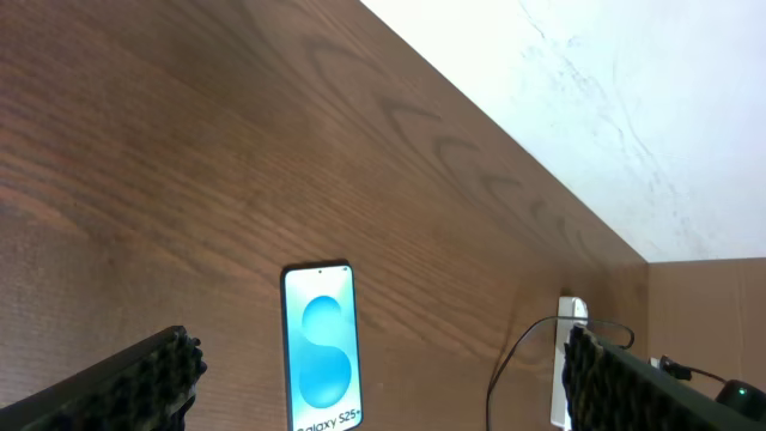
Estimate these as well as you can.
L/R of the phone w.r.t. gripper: left
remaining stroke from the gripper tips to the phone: 0.204 m
